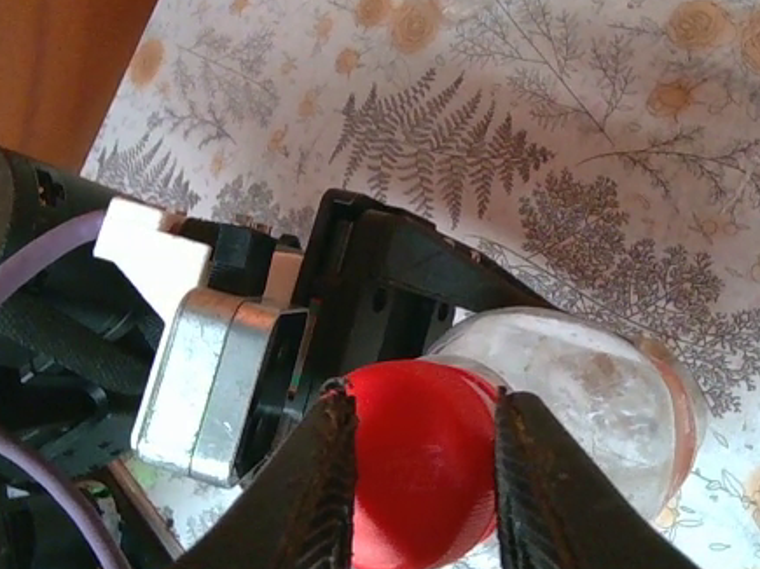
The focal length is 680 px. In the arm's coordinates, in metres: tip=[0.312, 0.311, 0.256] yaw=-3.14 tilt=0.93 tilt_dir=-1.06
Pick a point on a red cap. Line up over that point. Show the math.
Red cap: pixel (414, 477)
Spot straight below the gripper: (439, 427)
Offset right in the picture ≈ -0.003 m
Offset up in the picture ≈ -0.007 m
Picture right, in the arm's axes = (cos(yaw), sin(yaw)) = (cos(-3.14), sin(-3.14)) = (-1.000, -0.002)
Picture up, in the arm's axes = (-sin(yaw), cos(yaw)) = (0.002, -1.000)
Move = offset right × picture right + offset up × picture up = -0.003 × (-1.000, -0.002) + (-0.007) × (0.002, -1.000) = (0.003, 0.007) m
Target = tip + move = (0.312, 0.311) + (0.003, 0.007) = (0.315, 0.318) m
Length of the move = √(0.003² + 0.007²) = 0.008 m
Lined up before moving (within 0.02 m)? 0.008 < 0.02, so yes
